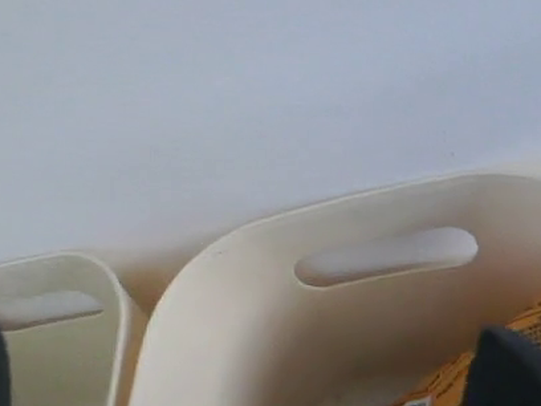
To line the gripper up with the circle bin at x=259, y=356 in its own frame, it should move 10 mm right and 103 mm down.
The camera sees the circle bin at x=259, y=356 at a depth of 302 mm.
